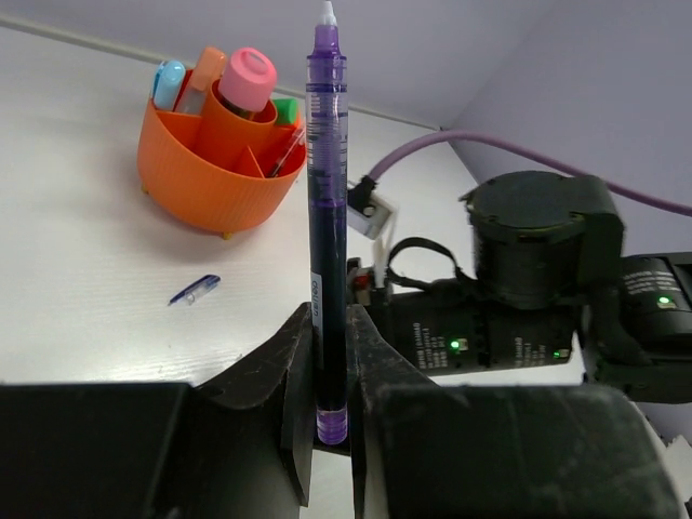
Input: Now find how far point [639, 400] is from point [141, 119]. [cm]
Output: 51.3cm
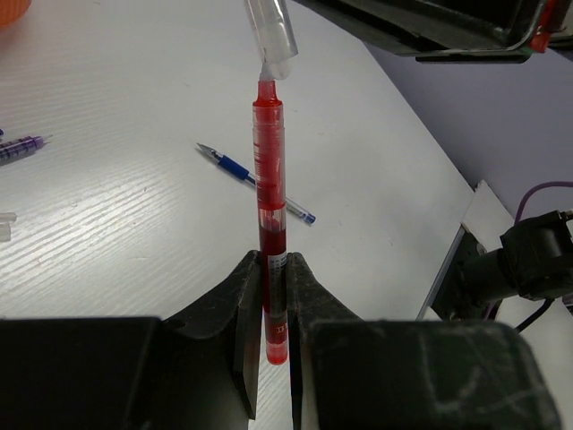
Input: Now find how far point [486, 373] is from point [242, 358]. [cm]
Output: 6.1cm
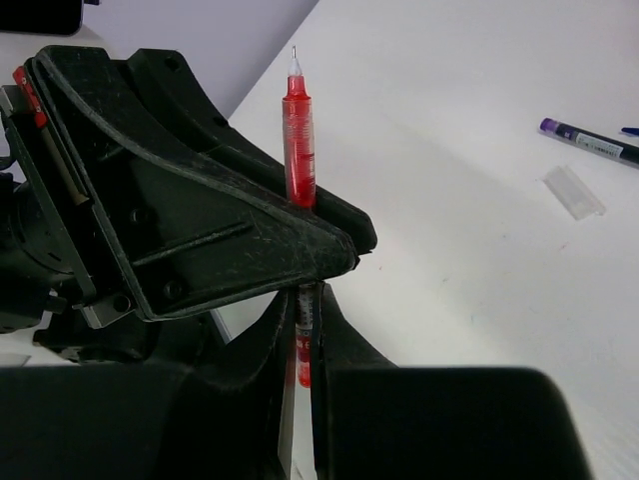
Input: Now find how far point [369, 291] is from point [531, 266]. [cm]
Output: 12.4cm
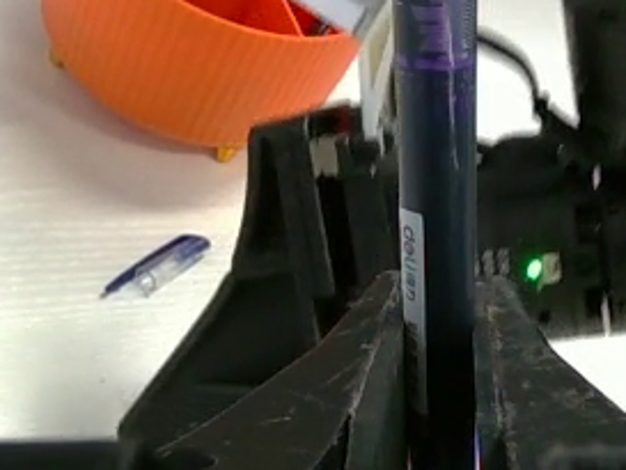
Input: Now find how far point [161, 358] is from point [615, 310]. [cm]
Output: 20.3cm
